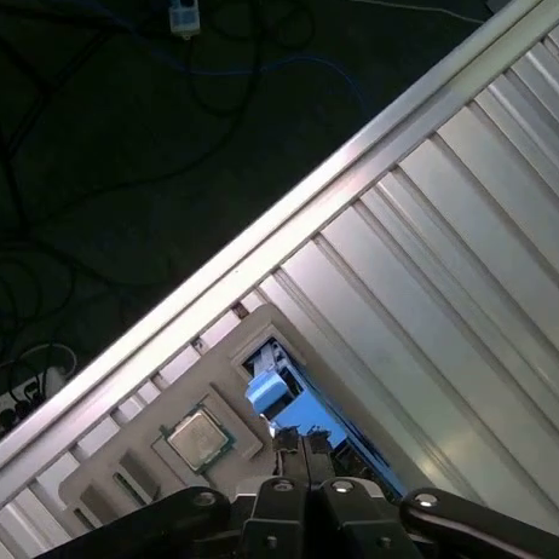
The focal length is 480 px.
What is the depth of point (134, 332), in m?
0.353
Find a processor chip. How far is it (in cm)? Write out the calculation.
Location: (199, 441)
Opposite edges: (182, 421), (214, 458)
Span in pixels = sqrt((214 - 182)**2 + (458 - 421)**2) = 49 px
Real span ~ 3.4 cm
Distance from the camera = focal length * real span / span in pixels = 480 * 3.4 / 49 = 33.3 cm
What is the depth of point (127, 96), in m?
1.181
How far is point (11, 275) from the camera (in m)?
1.165
